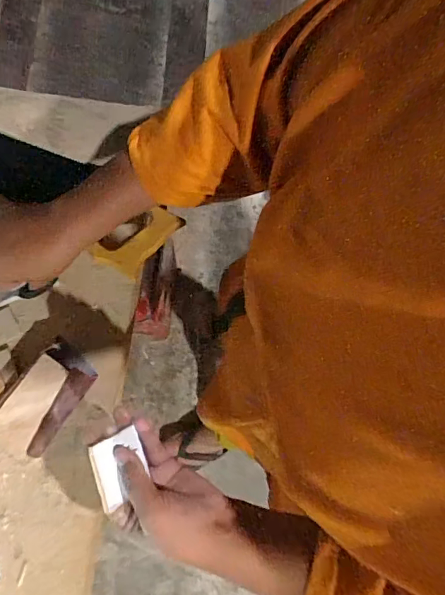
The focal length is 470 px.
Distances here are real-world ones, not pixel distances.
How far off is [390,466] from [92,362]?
351 millimetres

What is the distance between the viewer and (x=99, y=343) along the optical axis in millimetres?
539

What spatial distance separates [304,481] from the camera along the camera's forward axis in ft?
1.145

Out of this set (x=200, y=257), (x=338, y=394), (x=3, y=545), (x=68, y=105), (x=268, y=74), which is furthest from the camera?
(x=200, y=257)

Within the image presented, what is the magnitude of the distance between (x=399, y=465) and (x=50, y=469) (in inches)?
15.01

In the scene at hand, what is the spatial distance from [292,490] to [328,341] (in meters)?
0.125

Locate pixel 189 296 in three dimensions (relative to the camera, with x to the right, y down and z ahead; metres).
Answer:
(-0.101, -0.004, 1.414)

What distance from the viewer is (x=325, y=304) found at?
12.49 inches

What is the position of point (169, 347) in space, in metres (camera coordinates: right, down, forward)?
(-0.158, 0.144, 1.371)

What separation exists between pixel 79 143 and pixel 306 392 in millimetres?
429

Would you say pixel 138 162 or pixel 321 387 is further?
pixel 138 162

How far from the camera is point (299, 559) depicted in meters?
0.391

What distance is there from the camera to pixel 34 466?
51.0 centimetres

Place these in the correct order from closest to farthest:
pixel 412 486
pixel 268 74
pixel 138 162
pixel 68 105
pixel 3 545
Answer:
pixel 412 486, pixel 268 74, pixel 138 162, pixel 3 545, pixel 68 105

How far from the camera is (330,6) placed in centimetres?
31.4

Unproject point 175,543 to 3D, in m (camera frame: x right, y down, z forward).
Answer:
(-0.038, 0.194, 0.382)

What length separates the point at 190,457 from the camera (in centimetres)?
127.2

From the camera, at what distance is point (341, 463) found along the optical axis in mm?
312

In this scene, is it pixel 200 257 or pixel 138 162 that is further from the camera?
pixel 200 257

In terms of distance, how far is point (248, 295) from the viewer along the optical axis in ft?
1.381

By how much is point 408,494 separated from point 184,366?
3.652 ft

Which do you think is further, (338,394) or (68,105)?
(68,105)

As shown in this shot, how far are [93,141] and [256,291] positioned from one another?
0.325 meters
